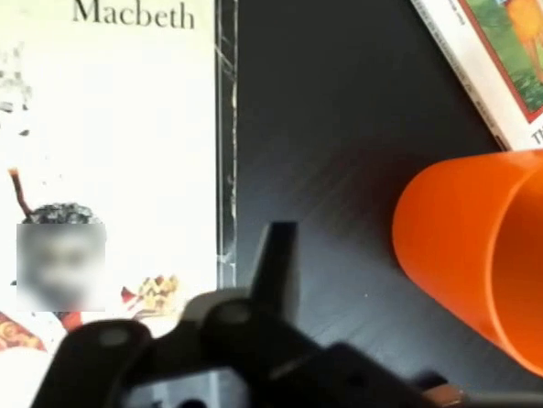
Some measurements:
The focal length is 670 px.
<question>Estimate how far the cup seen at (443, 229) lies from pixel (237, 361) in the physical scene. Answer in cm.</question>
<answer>13.7 cm</answer>
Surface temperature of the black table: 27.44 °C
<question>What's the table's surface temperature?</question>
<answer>27.44 °C</answer>
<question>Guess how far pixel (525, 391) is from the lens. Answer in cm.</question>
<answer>30.8 cm</answer>
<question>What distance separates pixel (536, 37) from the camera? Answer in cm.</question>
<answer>27.6 cm</answer>
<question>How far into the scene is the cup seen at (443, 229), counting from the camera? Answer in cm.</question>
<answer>22.6 cm</answer>
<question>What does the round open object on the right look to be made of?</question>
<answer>Smooth plastic</answer>
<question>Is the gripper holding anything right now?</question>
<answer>No, nothing visible in its grip</answer>
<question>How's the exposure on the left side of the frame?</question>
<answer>Overexposed, washed out</answer>
